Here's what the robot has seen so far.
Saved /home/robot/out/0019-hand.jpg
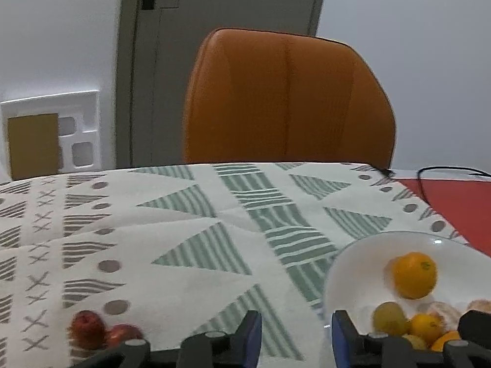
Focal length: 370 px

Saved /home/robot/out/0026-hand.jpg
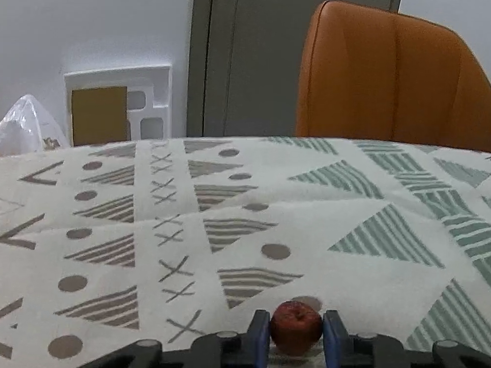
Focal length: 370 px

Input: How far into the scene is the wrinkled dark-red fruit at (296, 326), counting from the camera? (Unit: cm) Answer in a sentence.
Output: It's 14.2 cm away.
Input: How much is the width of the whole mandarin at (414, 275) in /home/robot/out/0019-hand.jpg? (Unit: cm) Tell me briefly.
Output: Probably around 3.9 cm.
